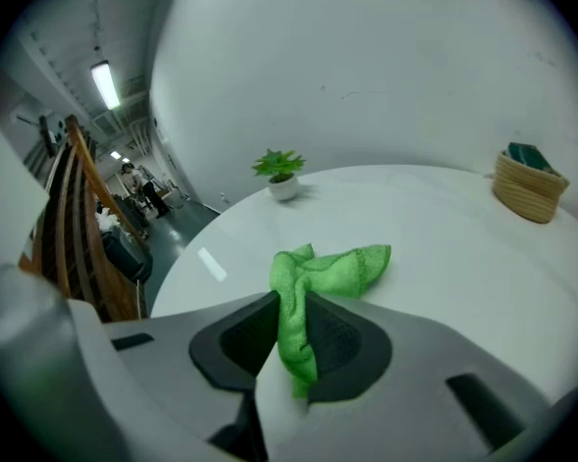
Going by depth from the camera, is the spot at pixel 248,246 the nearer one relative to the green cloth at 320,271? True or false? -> false
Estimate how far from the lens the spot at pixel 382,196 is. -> approximately 226 mm
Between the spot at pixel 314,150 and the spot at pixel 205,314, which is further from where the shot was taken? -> the spot at pixel 314,150
